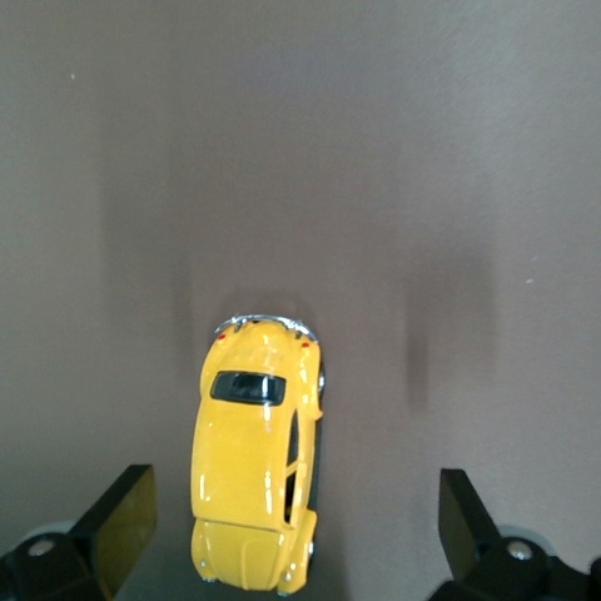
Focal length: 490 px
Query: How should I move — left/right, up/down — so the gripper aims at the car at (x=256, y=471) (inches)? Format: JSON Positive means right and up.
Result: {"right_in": -0.6, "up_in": 0.1}
